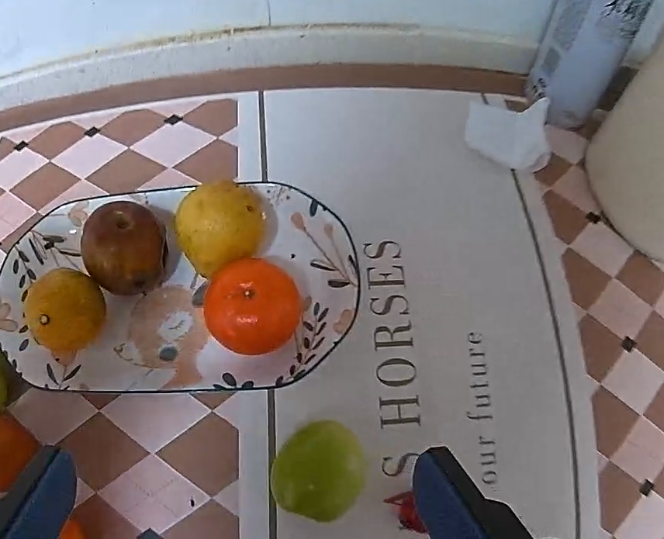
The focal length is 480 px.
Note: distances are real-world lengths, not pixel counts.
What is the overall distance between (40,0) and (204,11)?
157mm

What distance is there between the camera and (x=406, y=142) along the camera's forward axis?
42.2 centimetres

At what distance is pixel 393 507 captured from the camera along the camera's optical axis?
0.289m

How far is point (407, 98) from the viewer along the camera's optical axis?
44.9 cm

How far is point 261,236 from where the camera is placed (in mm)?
321

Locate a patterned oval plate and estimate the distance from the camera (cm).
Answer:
(331, 276), 34.1 cm

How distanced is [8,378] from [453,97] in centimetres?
47.9

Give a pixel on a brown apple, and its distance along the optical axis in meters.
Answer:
(122, 248), 0.293 meters

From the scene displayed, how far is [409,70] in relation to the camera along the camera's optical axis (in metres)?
0.466

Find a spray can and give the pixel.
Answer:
(598, 12)

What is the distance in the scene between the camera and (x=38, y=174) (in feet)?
1.279

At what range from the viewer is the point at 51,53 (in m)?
0.393

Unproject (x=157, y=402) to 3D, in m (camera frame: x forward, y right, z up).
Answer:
(0.307, -0.120, -0.092)

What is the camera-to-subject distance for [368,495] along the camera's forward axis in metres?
0.291

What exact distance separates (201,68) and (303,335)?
0.298 meters

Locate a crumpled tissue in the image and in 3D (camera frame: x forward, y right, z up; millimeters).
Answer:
(510, 132), at (422, 173, 131)

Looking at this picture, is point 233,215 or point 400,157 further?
point 400,157

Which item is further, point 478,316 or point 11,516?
point 478,316

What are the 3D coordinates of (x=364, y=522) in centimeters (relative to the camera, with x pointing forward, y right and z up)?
(28.3, 2.7, -16.3)

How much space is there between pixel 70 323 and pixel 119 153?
197mm

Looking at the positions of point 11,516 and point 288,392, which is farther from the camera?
point 288,392

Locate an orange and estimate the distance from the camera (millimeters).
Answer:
(252,305), 286 millimeters
